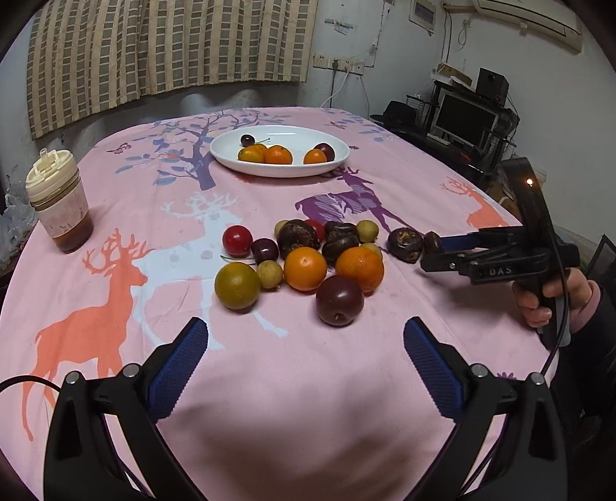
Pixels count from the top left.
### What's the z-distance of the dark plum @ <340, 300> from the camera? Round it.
That's 17 cm.

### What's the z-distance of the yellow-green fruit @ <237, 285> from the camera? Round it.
That's 17 cm.

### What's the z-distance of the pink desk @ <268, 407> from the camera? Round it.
That's 13 cm.

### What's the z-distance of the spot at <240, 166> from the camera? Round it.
That's 32 cm.

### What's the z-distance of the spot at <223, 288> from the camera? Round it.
That's 17 cm.

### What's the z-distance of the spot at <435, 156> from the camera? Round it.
That's 105 cm.

